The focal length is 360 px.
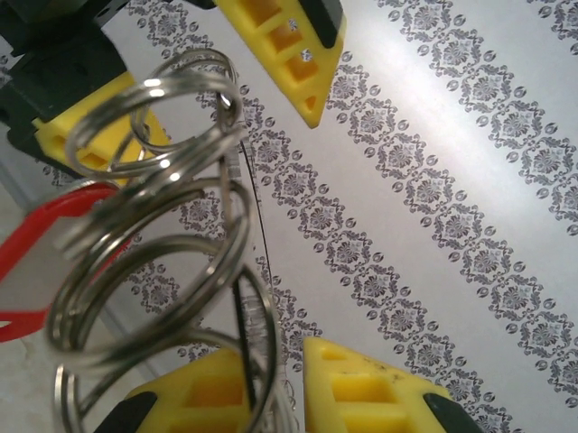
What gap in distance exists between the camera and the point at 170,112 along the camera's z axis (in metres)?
0.52

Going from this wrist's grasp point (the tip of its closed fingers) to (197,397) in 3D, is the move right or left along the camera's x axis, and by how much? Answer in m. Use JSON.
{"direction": "left", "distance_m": 0.019}

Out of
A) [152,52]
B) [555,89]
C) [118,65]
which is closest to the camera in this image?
[118,65]

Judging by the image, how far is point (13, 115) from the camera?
0.13 metres

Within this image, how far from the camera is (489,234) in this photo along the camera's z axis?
1.521 feet

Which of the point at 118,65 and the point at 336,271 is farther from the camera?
the point at 336,271

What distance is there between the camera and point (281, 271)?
20.17 inches

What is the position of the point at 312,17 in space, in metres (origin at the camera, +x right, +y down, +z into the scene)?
(0.006, -0.058, 0.100)

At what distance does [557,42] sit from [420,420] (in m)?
0.56

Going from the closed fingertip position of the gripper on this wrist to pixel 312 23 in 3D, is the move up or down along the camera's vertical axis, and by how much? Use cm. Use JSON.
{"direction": "up", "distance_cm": 9.2}

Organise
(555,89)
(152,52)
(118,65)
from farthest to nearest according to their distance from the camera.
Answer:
(152,52) → (555,89) → (118,65)

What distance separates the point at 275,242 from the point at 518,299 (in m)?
0.33

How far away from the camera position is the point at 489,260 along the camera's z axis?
465mm

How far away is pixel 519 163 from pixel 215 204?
0.41 m

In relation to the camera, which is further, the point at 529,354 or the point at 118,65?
the point at 529,354

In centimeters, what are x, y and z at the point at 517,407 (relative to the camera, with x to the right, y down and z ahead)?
(30.5, 25.1, 47.0)

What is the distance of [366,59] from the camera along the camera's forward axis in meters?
0.47

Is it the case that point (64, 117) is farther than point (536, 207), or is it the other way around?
point (536, 207)

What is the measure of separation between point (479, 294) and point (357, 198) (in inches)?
8.13

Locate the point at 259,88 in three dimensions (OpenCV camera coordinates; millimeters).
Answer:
(-42, -186, 500)

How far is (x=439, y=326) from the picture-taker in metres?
0.48

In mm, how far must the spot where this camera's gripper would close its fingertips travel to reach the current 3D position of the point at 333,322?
431

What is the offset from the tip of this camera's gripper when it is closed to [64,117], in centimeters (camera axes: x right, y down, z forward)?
(-8.9, -7.6, 4.5)

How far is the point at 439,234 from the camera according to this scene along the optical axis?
18.66 inches

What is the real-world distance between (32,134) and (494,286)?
0.51m

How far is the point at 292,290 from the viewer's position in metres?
0.51

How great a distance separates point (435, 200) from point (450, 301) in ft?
0.45
